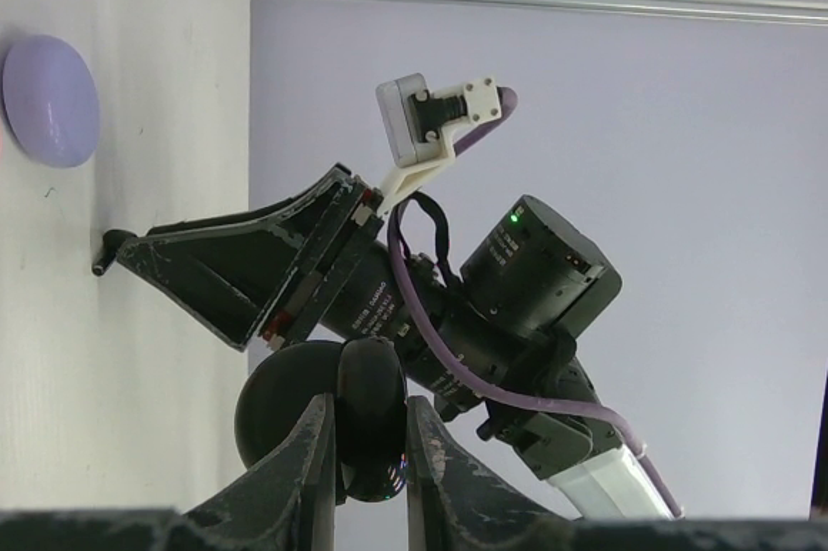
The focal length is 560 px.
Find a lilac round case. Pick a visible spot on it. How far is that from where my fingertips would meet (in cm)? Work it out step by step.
Where the fingertips would meet: pixel (371, 403), depth ≈ 14.9 cm
Lilac round case: pixel (49, 86), depth ≈ 20.4 cm
Ahead = object depth - fingertip depth = 20.4 - 14.9 = 5.5 cm
Right of the fingertips ≈ -12.1 cm
Down from the fingertips ≈ -11.0 cm
Total distance = √(ahead² + right² + down²) = √(5.5² + (-12.1)² + (-11.0)²) = 17.3 cm
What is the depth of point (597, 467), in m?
0.356
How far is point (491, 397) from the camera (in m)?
0.292
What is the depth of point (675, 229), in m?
0.821
